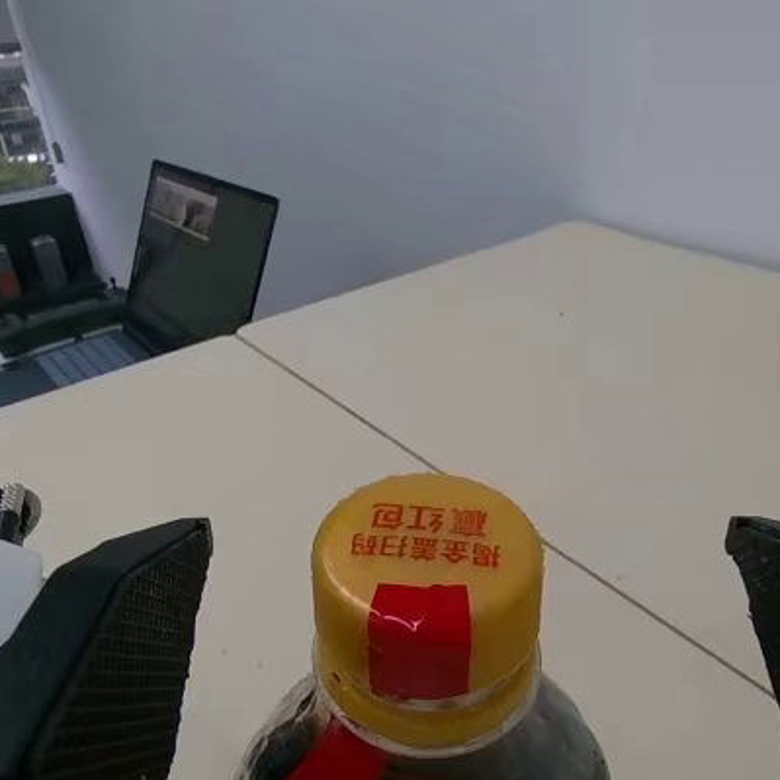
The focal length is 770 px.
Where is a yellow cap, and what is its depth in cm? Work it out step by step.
Pixel: (429, 562)
Edges: (428, 474), (428, 747)
Apparent size = 747 - 474 = 273 px
Actual size ~ 3.1 cm
Depth = focal length * actual size / apparent size = 770 * 3.1 / 273 = 8.7 cm
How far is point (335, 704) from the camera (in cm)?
9.0
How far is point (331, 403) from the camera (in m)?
0.48
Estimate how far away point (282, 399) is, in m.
0.49
